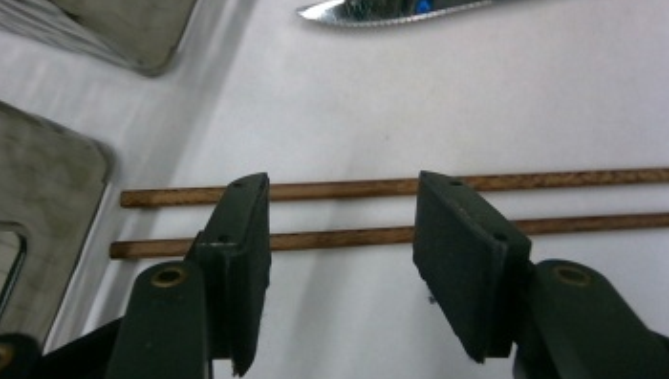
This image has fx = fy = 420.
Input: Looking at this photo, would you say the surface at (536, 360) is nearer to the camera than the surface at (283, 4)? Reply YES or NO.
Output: YES
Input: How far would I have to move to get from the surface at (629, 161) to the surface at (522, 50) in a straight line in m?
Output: 0.054 m
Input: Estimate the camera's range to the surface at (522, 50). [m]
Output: 0.157 m
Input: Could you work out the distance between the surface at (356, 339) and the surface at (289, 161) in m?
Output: 0.068 m
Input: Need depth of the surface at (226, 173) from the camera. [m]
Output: 0.157 m
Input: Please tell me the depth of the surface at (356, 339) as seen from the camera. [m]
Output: 0.147 m
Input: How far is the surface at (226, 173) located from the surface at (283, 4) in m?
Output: 0.072 m
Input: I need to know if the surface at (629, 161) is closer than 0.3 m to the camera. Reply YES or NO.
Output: YES
